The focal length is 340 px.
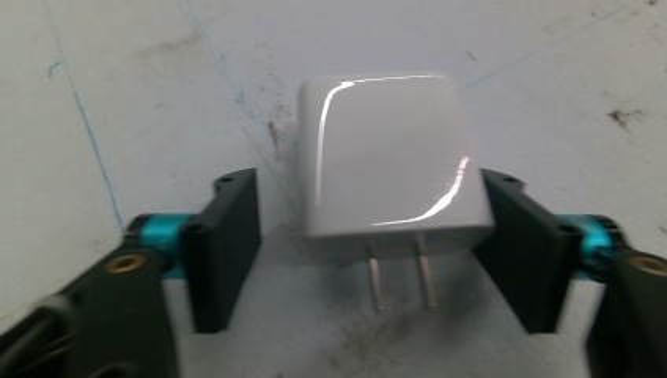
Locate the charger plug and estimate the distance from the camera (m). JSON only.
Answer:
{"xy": [394, 158], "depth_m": 0.076}

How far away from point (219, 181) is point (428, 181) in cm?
5.4

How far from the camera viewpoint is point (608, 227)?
71 mm

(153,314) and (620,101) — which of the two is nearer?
(153,314)

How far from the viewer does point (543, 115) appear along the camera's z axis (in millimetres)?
126

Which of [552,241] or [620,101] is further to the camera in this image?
[620,101]

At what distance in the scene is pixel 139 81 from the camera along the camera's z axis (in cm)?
13.2

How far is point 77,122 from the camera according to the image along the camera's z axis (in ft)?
0.406

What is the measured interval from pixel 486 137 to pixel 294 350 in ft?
0.310

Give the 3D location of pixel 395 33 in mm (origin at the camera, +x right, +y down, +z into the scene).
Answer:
(26, -66, 144)

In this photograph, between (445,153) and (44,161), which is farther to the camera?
(44,161)

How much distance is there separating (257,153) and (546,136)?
10.3 centimetres

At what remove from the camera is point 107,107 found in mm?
127

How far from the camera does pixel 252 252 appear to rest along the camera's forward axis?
10.0cm

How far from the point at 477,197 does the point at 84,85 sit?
5.76 inches

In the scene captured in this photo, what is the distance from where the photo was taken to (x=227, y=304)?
0.237ft

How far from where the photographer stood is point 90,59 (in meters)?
0.137

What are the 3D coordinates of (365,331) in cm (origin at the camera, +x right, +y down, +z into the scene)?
(0.9, 3.9, 9.3)
